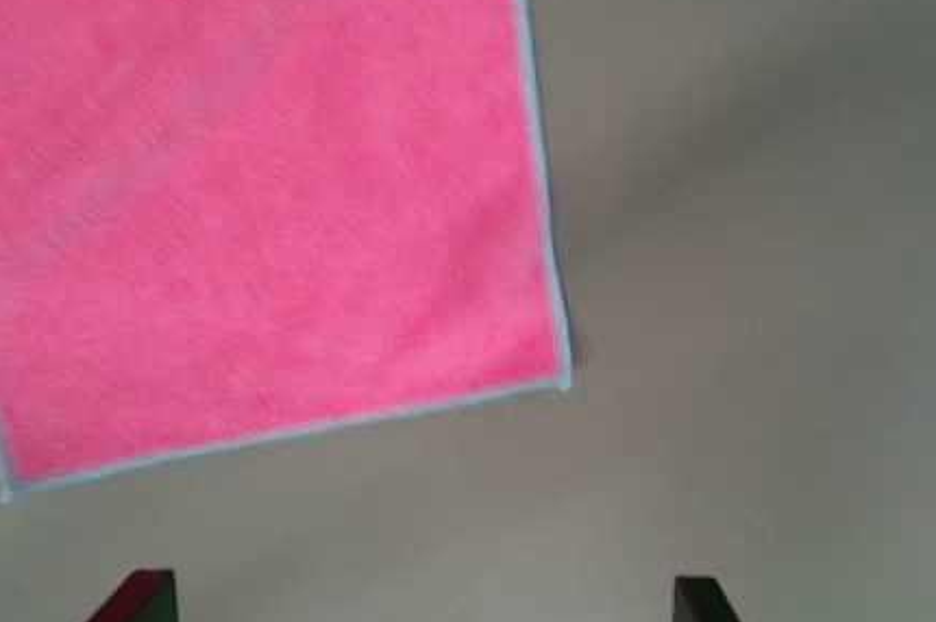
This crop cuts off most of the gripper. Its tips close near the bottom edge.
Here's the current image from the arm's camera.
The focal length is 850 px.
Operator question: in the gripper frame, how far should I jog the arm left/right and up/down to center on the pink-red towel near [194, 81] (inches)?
3.7 left / 4.6 up
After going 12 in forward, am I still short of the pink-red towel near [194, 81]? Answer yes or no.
No.
